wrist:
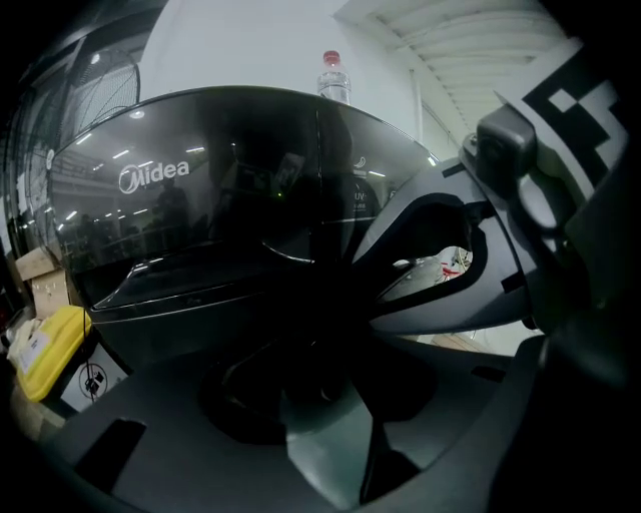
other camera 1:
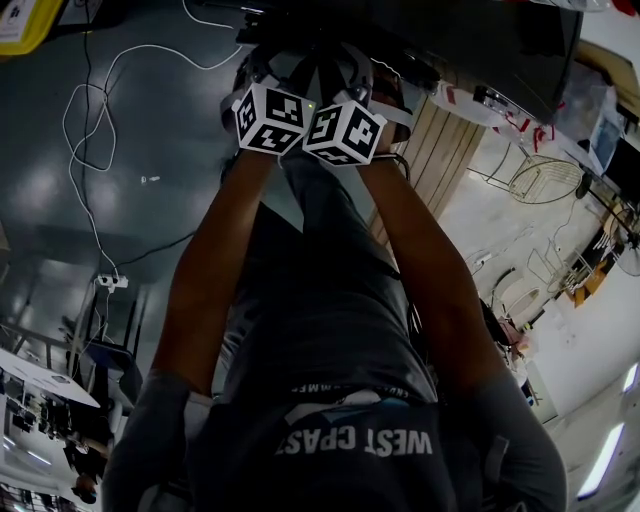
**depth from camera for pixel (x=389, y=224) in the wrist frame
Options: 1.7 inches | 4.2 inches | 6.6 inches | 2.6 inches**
4.2 inches

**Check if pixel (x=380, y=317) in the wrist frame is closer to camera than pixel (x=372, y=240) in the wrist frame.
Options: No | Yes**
Yes

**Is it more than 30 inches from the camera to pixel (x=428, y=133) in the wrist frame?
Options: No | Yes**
Yes

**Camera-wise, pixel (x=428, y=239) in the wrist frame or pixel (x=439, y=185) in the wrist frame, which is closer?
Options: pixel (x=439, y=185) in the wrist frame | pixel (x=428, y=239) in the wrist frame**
pixel (x=439, y=185) in the wrist frame

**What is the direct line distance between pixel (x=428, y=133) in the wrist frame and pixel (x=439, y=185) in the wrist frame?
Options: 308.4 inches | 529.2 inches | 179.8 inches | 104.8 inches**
104.8 inches

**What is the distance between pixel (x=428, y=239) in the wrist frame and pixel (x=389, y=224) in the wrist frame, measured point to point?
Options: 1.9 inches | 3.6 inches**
1.9 inches

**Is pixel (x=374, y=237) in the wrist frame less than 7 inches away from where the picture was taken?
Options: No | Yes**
Yes

